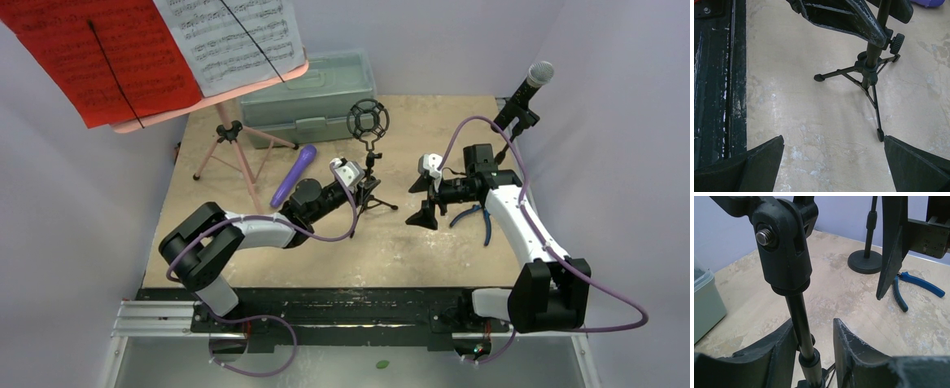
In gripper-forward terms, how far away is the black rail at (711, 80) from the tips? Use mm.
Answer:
207
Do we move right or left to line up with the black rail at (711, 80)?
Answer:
left
